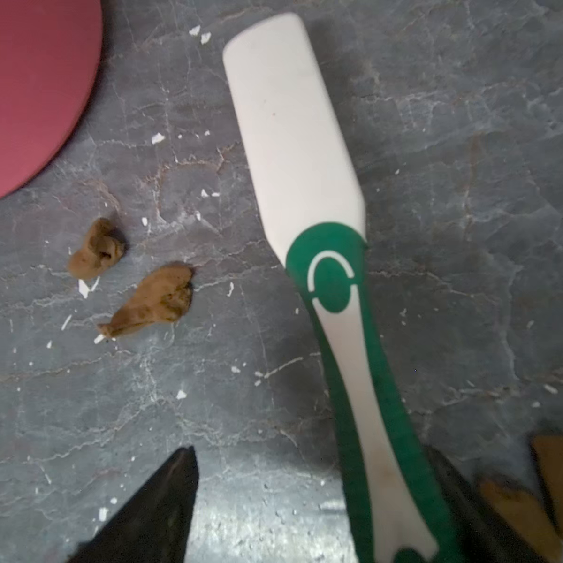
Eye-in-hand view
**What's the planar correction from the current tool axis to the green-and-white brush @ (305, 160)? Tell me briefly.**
Go 0.3 centimetres to the left and 7.4 centimetres up.

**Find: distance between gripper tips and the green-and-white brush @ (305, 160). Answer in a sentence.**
The distance separating the green-and-white brush @ (305, 160) from the fingertips is 9.3 centimetres.

